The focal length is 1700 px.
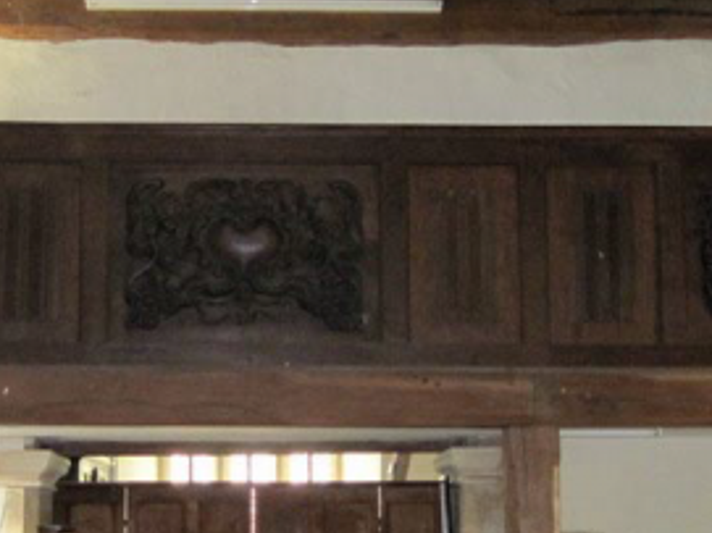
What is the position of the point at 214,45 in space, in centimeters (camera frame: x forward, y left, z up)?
(919, 77, 119)

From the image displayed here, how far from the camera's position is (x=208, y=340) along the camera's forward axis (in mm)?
7151

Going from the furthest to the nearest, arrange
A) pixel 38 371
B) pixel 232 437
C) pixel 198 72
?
pixel 232 437, pixel 198 72, pixel 38 371

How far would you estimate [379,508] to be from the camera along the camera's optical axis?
11.5 metres

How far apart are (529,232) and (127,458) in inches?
203

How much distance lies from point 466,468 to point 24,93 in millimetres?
3633

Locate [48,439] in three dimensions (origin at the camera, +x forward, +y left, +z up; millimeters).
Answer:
(10444, 1906, -1077)

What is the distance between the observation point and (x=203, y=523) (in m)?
11.5

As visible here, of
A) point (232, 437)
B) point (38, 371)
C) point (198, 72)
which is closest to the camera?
point (38, 371)

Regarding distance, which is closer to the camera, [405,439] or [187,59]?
[187,59]

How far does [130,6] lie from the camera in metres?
8.61

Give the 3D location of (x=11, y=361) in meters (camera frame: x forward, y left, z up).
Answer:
(7.04, 1.44, -0.40)

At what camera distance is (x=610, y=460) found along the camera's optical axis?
1035 cm

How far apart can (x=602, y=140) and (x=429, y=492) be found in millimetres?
4606

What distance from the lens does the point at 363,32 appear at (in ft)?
29.5

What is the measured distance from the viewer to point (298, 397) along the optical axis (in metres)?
7.12

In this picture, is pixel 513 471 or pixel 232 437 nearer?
pixel 513 471

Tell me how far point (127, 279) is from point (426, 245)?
1283mm

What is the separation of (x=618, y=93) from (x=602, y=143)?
199 cm

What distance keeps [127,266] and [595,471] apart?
13.6 ft

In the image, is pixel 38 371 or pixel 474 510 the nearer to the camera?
pixel 38 371

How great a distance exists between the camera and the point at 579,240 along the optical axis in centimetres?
735

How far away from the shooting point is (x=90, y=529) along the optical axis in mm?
11391
